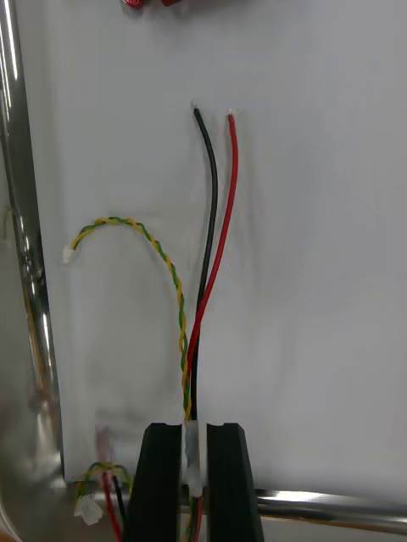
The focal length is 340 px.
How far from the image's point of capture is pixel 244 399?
0.474 feet

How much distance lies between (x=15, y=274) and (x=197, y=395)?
3.52 inches

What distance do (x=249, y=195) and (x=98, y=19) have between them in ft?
0.25

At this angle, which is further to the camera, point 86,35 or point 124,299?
point 124,299

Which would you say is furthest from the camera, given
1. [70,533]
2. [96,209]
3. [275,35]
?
[70,533]

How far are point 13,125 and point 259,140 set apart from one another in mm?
84

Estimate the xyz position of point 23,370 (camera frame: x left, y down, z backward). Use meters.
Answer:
(0.070, 0.041, -0.135)

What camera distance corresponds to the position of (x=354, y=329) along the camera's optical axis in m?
0.13

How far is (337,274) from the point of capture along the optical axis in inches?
4.96

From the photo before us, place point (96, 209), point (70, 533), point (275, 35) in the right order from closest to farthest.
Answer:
point (275, 35), point (96, 209), point (70, 533)

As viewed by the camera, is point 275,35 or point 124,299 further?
point 124,299

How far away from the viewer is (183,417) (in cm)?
15.1

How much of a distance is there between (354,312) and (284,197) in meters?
0.05

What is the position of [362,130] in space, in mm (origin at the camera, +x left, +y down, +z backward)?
(-55, -47, -111)

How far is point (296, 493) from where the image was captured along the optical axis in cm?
15.8

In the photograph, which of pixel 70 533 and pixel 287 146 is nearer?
pixel 287 146

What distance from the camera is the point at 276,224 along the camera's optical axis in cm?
12.2

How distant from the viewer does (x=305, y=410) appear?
0.473 feet

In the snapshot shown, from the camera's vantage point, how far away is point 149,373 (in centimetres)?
14.4

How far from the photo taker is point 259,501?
0.16 m

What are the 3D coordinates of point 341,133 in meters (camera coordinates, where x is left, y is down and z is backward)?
(-0.049, -0.046, -0.111)

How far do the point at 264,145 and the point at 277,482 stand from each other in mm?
150

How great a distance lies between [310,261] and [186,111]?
7.0cm
